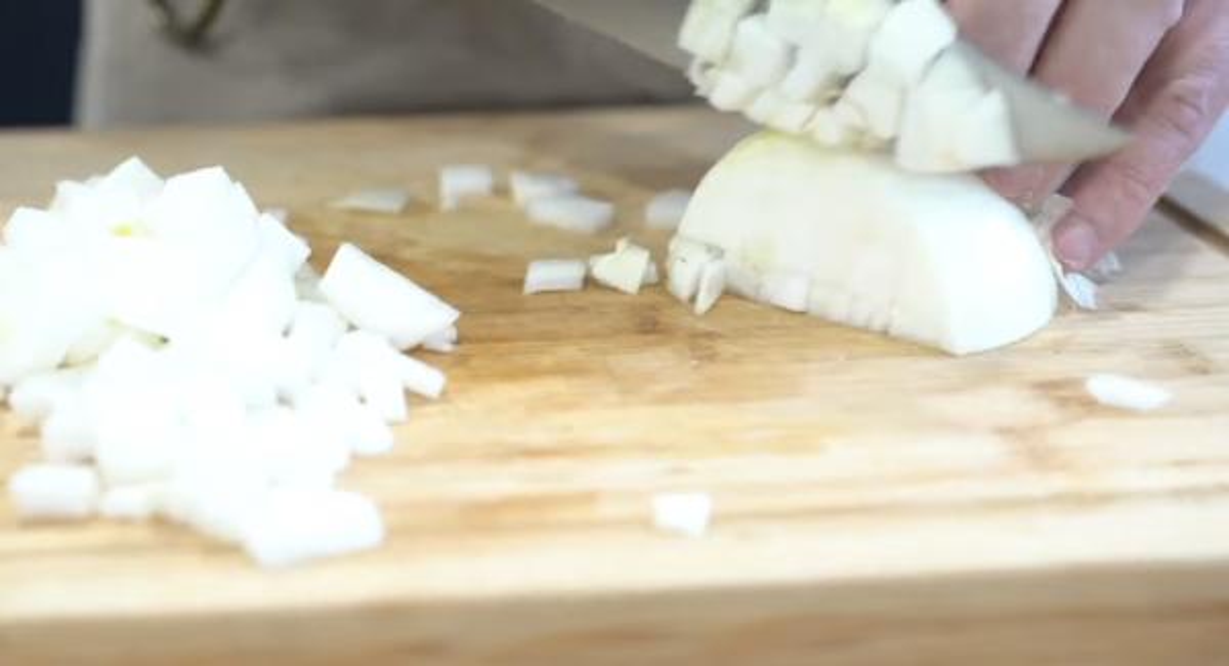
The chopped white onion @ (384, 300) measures 1.3 cm across.
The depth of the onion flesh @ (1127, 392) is 52.2 cm.
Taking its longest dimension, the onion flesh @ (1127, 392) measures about 1.7 cm.
